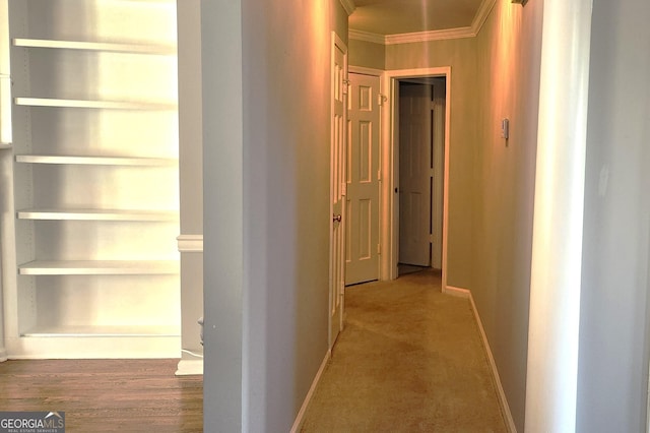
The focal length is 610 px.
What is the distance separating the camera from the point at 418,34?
597 centimetres

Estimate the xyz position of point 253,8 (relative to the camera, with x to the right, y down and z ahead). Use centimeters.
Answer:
(-23, -67, 196)

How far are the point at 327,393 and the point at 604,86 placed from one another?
7.51 ft

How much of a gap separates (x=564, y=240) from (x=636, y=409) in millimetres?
589

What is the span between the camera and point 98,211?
3926mm

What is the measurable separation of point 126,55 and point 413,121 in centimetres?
392

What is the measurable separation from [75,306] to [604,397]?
3380mm

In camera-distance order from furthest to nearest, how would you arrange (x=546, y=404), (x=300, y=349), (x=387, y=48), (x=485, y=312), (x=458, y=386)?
(x=387, y=48) > (x=485, y=312) > (x=458, y=386) > (x=300, y=349) > (x=546, y=404)

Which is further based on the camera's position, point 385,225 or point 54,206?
point 385,225

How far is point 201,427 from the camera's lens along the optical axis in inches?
116

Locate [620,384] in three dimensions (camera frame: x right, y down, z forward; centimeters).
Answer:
(92, 52, 191)

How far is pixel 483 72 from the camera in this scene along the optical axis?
195 inches

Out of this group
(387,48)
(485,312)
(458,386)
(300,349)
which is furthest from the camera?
(387,48)

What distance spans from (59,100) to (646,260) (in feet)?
11.3

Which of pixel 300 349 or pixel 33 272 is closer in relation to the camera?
pixel 300 349

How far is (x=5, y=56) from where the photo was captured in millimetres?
3818

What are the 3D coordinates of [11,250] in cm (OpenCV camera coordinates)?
(-200, 22, 390)

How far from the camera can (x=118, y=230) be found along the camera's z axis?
13.5 ft

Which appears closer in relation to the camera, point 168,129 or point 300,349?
point 300,349

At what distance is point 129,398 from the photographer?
328 cm

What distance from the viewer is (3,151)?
3848mm

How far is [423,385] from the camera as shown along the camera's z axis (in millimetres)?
3617

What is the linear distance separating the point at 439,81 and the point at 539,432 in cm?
562
